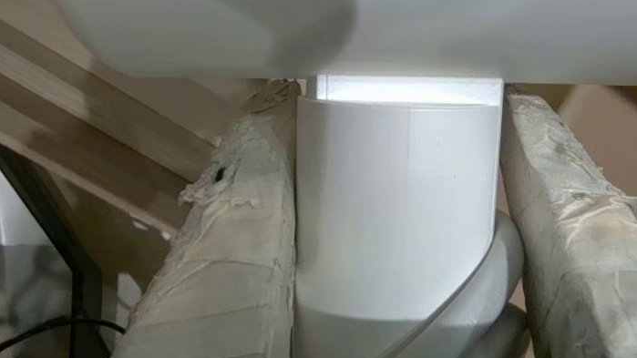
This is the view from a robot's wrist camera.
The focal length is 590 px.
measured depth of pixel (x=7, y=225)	22.9 inches.
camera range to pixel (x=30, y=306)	23.9 inches.
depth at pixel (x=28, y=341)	24.0 inches.
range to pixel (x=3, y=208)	22.7 inches.
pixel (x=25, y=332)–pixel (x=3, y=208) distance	4.9 inches.
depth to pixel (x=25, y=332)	23.8 inches.
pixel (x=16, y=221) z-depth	23.1 inches.
